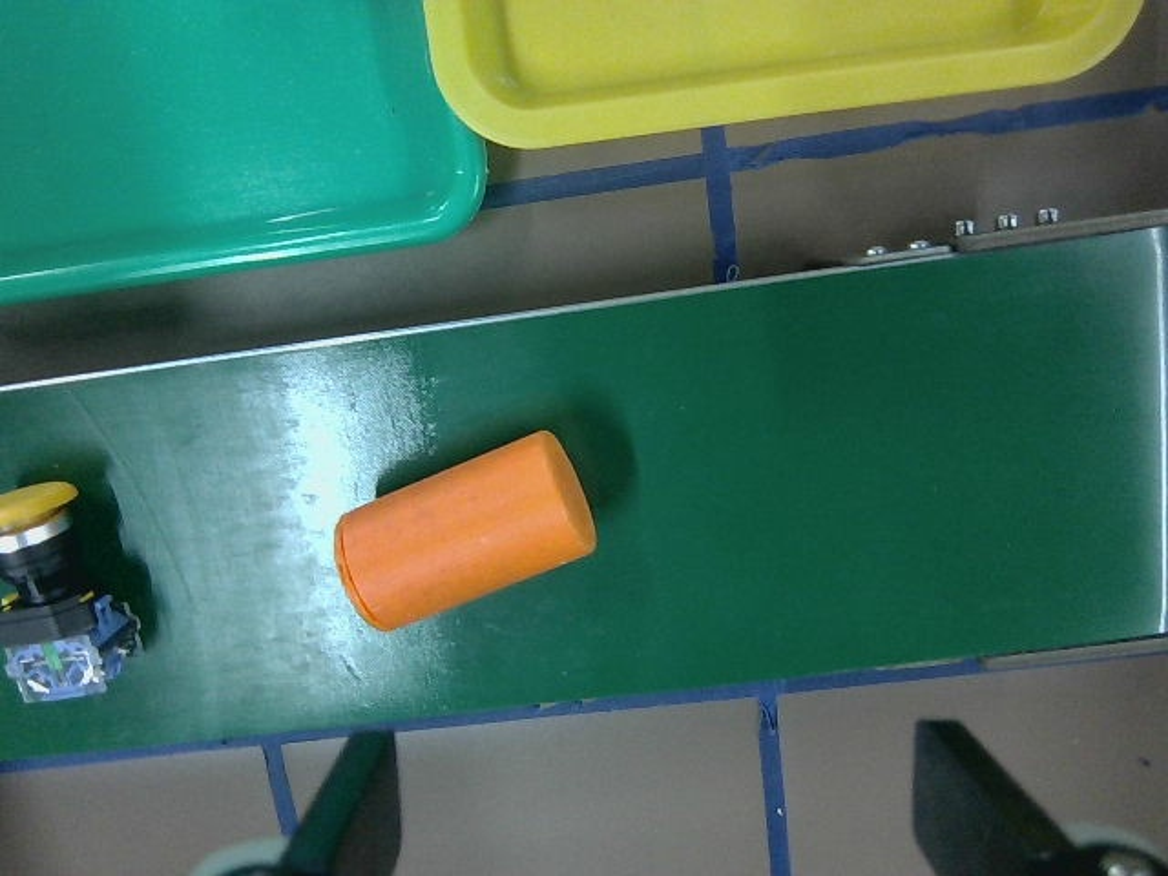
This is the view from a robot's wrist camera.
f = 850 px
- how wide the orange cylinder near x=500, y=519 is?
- About 1.8 inches.
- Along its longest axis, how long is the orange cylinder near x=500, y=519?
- About 3.5 inches.
